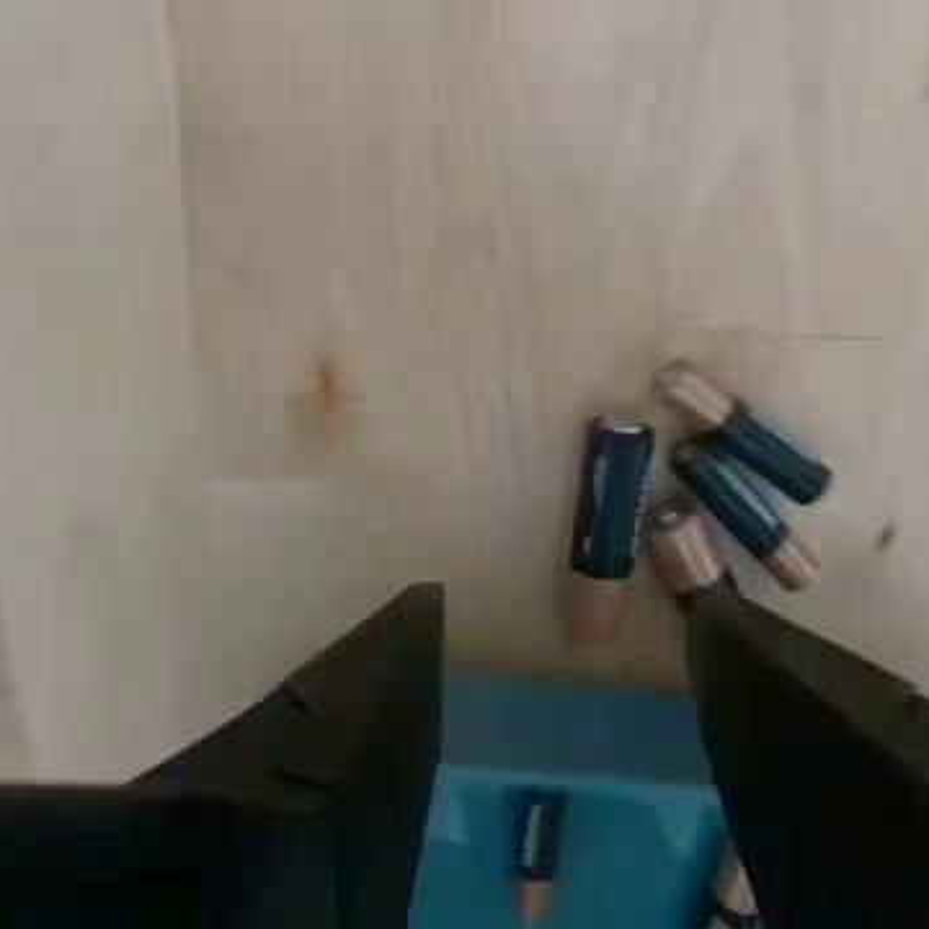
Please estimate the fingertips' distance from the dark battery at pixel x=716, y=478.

7.9 centimeters.

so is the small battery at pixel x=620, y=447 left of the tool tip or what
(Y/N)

N.

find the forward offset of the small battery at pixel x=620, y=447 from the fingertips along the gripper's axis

6.6 centimeters.

